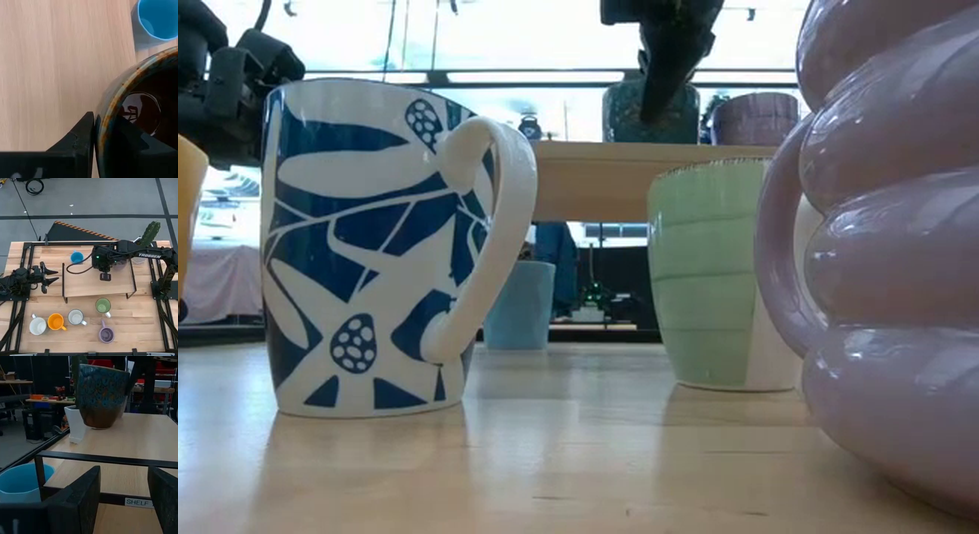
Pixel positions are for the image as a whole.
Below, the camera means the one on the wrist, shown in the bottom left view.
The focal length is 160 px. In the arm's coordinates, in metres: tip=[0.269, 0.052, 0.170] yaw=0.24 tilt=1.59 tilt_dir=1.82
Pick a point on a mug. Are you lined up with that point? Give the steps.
Mug: pixel (101, 396)
Going straight down, the gripper lands at: (123, 517)
Offset right in the picture ≈ -0.034 m
Offset up in the picture ≈ 0.208 m
Picture right, in the arm's axes = (cos(yaw), sin(yaw)) = (cos(0.24), sin(0.24)) = (0.971, 0.238)
Picture up, in the arm's axes = (-sin(yaw), cos(yaw)) = (-0.238, 0.971)
Move = offset right · picture right + offset up · picture up = -0.034 · (0.971, 0.238) + 0.208 · (-0.238, 0.971) = (-0.083, 0.194) m
New position = tip + move = (0.269, 0.052) + (-0.083, 0.194) = (0.186, 0.246) m
Distance to move = √((-0.083)² + 0.194²) = 0.211 m
Lined up (within 0.02 m)? 0.211 ≥ 0.02, so no
